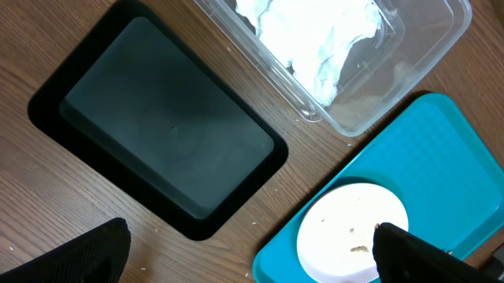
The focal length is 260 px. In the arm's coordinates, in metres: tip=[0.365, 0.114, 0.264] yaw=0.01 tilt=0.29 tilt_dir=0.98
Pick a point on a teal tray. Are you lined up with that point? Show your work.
Teal tray: at (428, 159)
Spot straight below the gripper: (221, 124)
Error right in the picture ~ 0.333 m
Error up in the picture ~ -0.062 m
Picture right, in the arm's axes = (cos(yaw), sin(yaw)) = (cos(0.01), sin(0.01)) = (1.000, 0.010)
Picture up, in the arm's axes = (-sin(yaw), cos(yaw)) = (-0.010, 1.000)
Move = error right * picture right + error up * picture up = 0.333 * (1.000, 0.010) + (-0.062) * (-0.010, 1.000) = (0.334, -0.059) m
Goal = tip + move = (0.365, 0.114) + (0.334, -0.059) = (0.699, 0.055) m
Length of the move = sqrt(0.334**2 + (-0.059)**2) = 0.339 m
Lined up (within 0.02 m)? 0.339 >= 0.02, so no
